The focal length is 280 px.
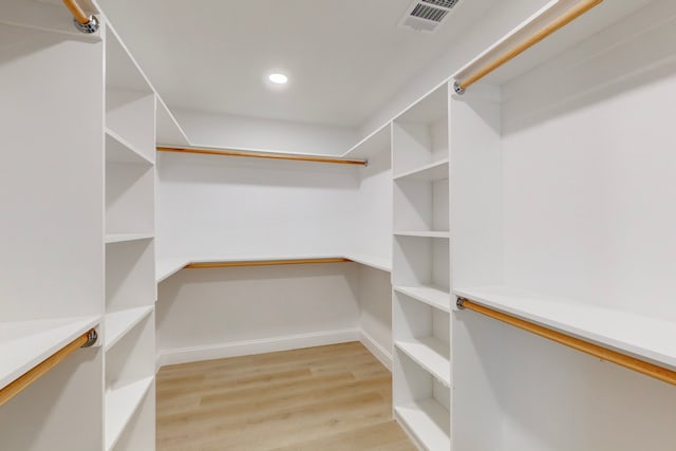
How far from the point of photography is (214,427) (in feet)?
5.98

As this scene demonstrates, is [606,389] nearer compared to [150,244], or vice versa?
[606,389]

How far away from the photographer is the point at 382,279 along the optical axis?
2.73 metres

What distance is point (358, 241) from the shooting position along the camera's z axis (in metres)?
3.11

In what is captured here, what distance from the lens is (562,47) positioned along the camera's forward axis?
1.14 m

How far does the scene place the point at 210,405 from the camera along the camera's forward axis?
2.06 meters

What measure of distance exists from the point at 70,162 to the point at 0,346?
56cm

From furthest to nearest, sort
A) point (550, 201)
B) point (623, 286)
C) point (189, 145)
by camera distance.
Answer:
point (189, 145) > point (550, 201) > point (623, 286)

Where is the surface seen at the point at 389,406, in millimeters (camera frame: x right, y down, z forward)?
(367, 1294, 2033)

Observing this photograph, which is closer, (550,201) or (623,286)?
(623,286)

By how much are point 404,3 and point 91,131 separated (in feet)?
4.87

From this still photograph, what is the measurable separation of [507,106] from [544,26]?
45cm

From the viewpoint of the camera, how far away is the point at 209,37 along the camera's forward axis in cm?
170

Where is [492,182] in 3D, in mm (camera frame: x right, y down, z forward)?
(785, -220, 1438)

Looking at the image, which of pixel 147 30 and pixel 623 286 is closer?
pixel 623 286

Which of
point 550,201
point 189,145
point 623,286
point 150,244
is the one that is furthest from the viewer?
point 189,145

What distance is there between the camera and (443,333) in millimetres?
1884

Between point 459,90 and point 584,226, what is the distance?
80 cm

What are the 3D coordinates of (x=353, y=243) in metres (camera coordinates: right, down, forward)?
(0.17, 0.20, 3.17)

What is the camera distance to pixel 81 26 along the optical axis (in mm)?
918

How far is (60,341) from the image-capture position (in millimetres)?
753

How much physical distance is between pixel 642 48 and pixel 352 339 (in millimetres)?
3007

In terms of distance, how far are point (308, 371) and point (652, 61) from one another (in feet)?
8.99
